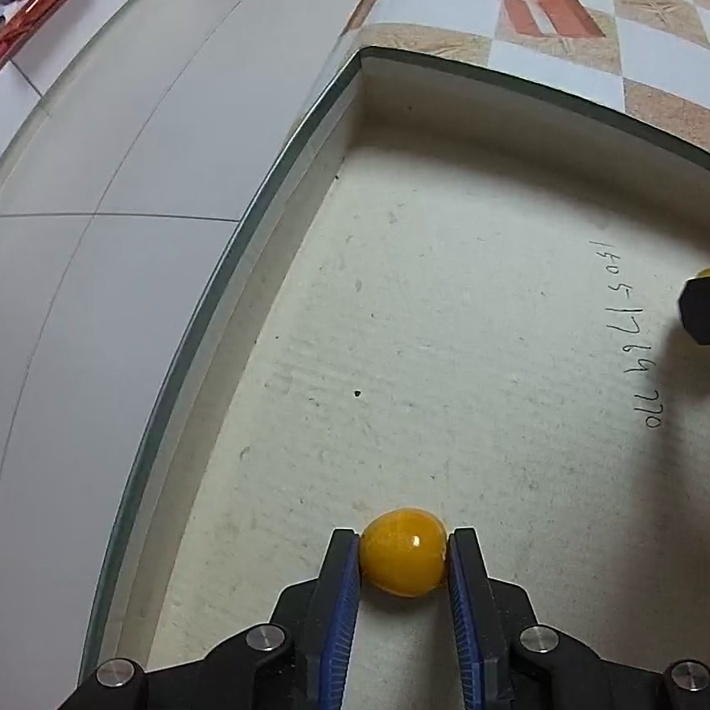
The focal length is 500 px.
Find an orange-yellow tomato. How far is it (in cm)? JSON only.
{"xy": [404, 563], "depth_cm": 11.0}
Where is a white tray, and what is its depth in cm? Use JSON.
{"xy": [467, 350], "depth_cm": 14.2}
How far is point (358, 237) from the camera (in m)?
0.150
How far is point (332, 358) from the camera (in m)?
0.142
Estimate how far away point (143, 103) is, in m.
0.899
